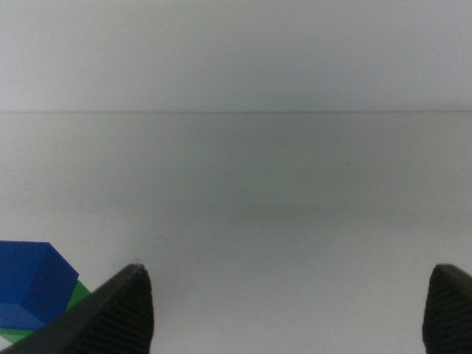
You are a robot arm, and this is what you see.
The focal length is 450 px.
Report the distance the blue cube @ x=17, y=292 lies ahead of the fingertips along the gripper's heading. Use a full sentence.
To be level with the blue cube @ x=17, y=292, the gripper must still advance 16.0 centimeters.

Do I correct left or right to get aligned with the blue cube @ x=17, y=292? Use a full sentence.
Relative to the gripper, the blue cube @ x=17, y=292 is on the left.

